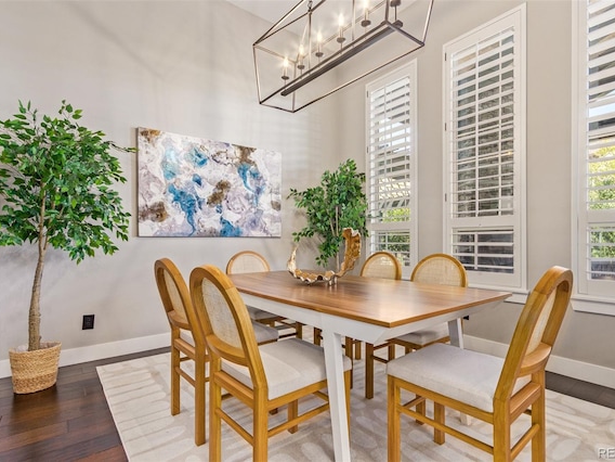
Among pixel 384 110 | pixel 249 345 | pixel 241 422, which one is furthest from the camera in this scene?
pixel 384 110

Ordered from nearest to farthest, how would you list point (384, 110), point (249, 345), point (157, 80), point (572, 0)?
point (249, 345)
point (572, 0)
point (157, 80)
point (384, 110)

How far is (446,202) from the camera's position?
10.6ft

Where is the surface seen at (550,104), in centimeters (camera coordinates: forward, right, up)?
(253, 188, 98)

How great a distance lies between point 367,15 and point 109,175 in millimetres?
2062

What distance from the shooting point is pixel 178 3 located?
3.41 m

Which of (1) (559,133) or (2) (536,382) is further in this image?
(1) (559,133)

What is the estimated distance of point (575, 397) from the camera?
2097 mm

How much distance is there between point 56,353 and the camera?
2.46m

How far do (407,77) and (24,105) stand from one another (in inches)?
138

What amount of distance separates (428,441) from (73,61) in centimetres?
377

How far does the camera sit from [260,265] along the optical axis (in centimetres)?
305

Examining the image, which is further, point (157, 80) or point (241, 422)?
point (157, 80)

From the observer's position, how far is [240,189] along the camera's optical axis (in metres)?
3.74

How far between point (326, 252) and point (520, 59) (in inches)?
104

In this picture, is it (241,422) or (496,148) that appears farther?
(496,148)

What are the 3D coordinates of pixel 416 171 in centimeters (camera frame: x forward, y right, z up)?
(354, 116, 63)

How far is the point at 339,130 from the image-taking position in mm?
4626

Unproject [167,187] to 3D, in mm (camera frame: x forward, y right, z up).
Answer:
(3285, -1333, 418)

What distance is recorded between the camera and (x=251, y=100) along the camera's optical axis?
3.87 metres

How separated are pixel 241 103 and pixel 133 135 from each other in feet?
3.92

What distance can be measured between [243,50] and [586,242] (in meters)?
3.75

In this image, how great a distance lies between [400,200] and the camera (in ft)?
12.3
